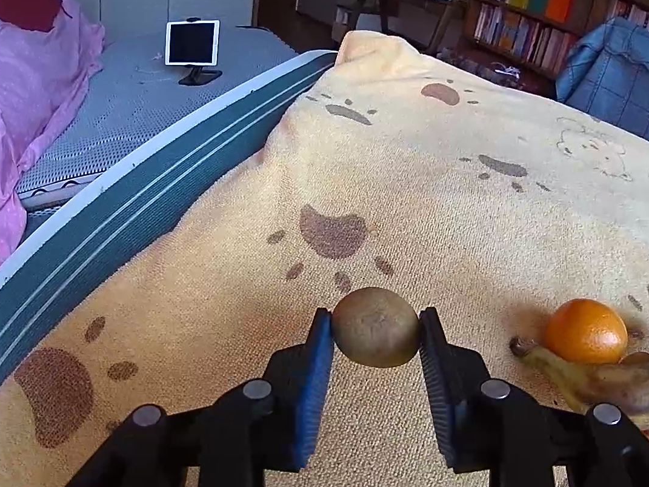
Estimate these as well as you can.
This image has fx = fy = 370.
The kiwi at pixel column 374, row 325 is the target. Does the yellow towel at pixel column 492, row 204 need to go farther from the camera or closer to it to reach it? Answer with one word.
Closer
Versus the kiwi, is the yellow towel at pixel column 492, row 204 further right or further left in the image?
Right
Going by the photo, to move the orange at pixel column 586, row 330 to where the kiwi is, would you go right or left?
Left
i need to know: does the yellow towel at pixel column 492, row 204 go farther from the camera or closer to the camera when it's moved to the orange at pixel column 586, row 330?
Closer
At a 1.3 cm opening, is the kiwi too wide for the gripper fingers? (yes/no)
Yes
